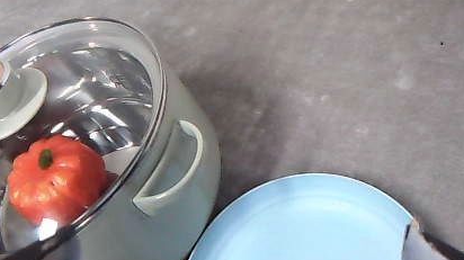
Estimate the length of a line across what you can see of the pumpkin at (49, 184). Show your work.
True size ≈ 7.6 cm
Edges: (18, 211), (92, 150)
Apparent size = √((92 − 18)² + (211 − 150)²) = 96 px
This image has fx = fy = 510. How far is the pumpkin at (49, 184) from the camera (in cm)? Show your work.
Depth = focal length × true size ÷ apparent size = 510 × 7.6 ÷ 96 = 40.4 cm
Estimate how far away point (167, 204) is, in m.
0.356
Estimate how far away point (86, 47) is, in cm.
46.7
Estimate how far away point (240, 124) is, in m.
0.524
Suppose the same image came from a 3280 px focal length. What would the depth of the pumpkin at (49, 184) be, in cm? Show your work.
Depth = focal length × true size ÷ apparent size = 3280 × 7.6 ÷ 96 = 259.7 cm
